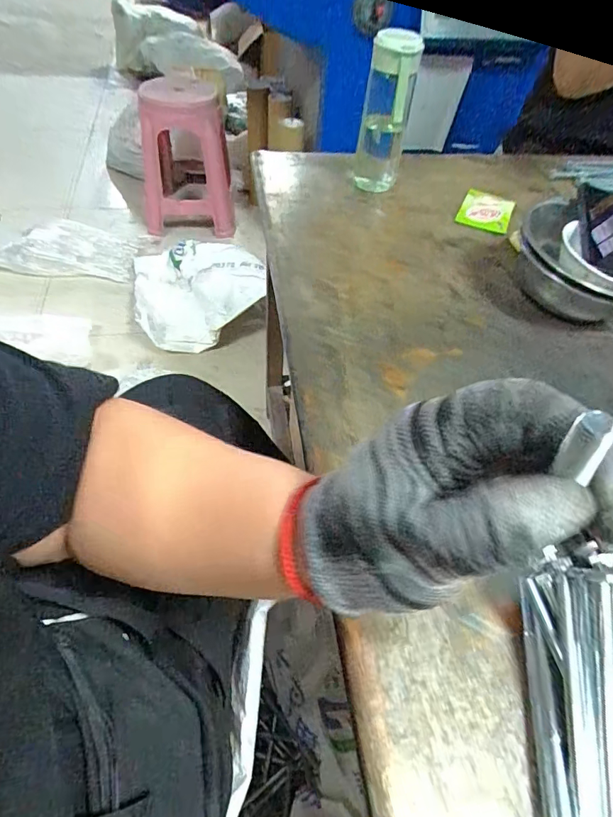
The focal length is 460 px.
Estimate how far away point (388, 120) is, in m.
0.642
